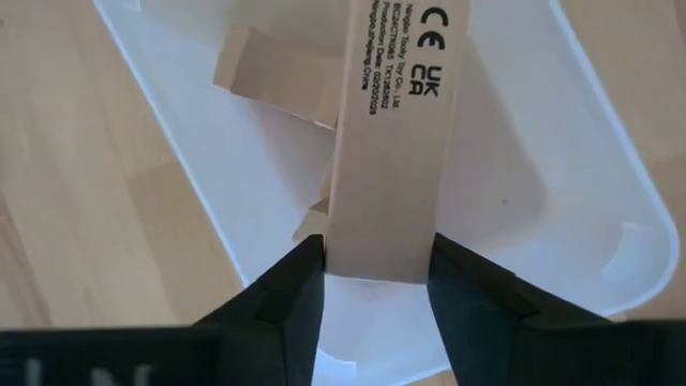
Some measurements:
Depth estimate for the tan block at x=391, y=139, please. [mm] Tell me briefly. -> Approximately 89 mm.
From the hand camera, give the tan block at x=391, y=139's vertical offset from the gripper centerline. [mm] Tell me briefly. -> You need 37 mm up.
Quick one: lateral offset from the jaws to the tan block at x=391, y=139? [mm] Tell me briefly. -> 2 mm right, more or less.
